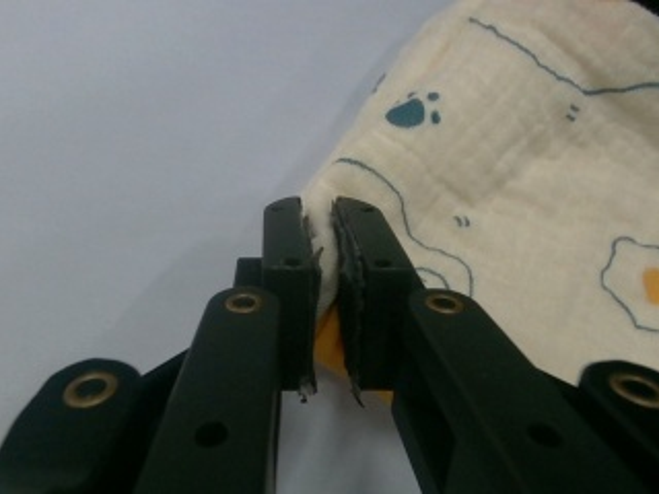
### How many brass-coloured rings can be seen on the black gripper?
Four

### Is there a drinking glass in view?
No, there isn't.

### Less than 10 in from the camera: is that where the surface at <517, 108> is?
yes

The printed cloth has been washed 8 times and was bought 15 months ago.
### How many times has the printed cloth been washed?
8 times

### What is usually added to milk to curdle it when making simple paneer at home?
Lemon juice or vinegar

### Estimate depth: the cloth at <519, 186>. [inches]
approximately 6.0 in

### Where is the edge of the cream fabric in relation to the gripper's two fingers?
The edge of the fabric is between the gripper's two fingers.

